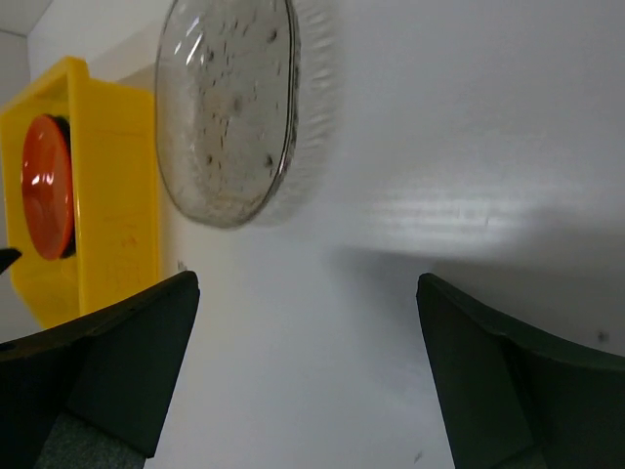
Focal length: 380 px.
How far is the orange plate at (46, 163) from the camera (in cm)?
38.3
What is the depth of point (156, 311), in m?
0.111
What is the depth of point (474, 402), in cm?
9.2
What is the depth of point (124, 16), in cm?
33.8
